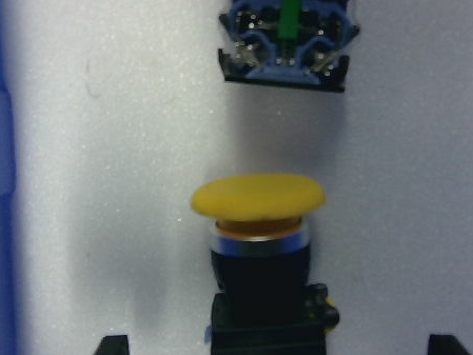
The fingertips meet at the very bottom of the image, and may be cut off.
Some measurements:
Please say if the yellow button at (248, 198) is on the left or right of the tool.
left
